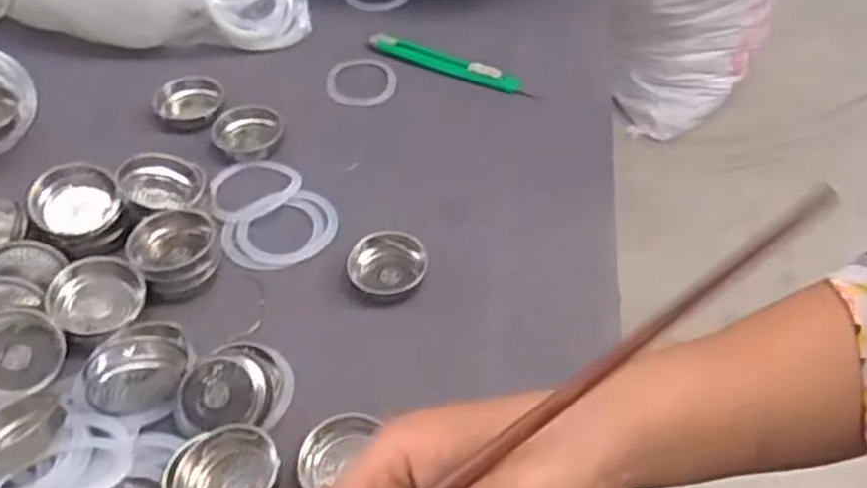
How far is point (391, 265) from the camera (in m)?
0.446
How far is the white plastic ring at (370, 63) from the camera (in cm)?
57.5
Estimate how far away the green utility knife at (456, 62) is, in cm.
59.1
